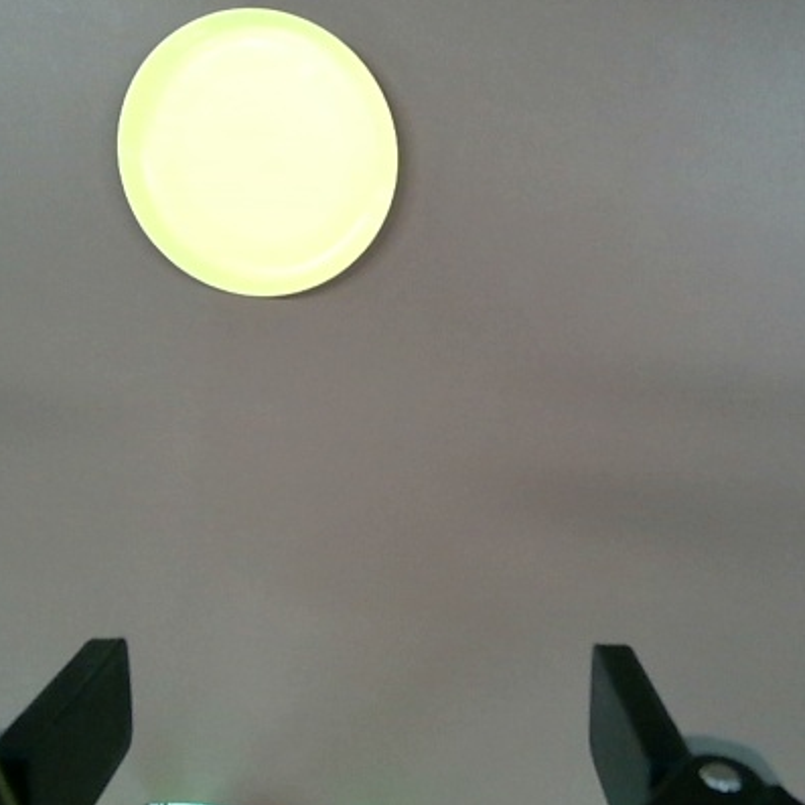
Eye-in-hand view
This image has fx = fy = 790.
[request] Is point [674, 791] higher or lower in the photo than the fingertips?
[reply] lower
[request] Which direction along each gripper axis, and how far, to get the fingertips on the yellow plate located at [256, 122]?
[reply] left by 97 mm; up by 189 mm; forward by 392 mm
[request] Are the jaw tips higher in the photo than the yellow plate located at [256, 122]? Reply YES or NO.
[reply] NO
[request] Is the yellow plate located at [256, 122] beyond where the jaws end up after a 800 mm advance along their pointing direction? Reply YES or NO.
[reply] NO
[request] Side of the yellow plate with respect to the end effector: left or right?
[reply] left
